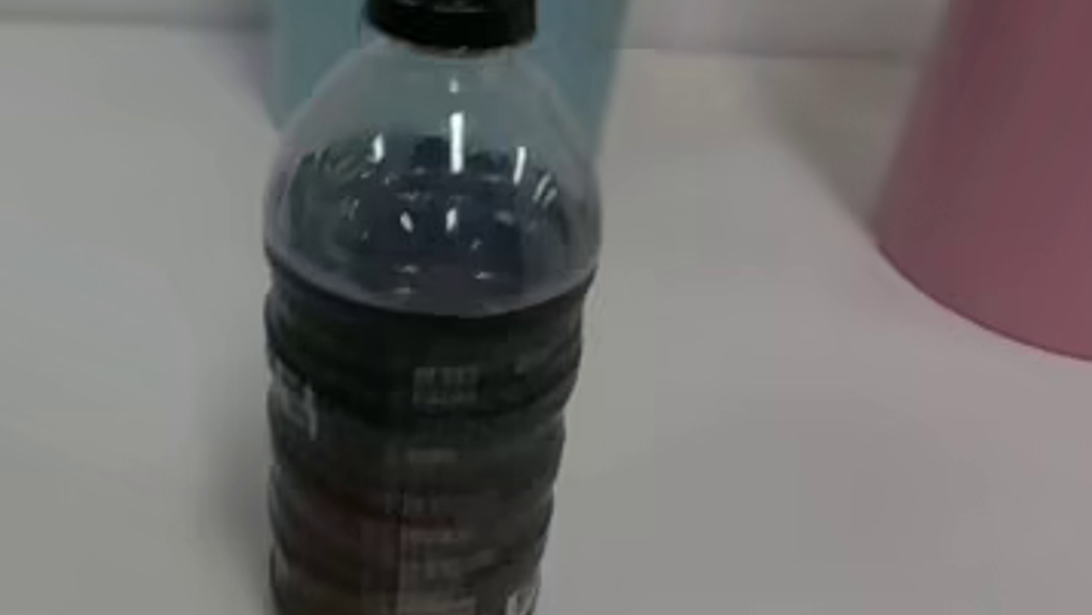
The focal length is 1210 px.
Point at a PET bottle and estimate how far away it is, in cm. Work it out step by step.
Location: (426, 380)
Endpoints: (267, 286), (591, 286)
Size in pixels = 591 - 267 = 324 px
Physical size: about 6.5 cm
Depth = focal length * physical size / size in pixels = 1210 * 6.5 / 324 = 24.3 cm
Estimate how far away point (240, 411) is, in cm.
37.8
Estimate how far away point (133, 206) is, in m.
0.465
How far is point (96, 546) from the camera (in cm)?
32.6
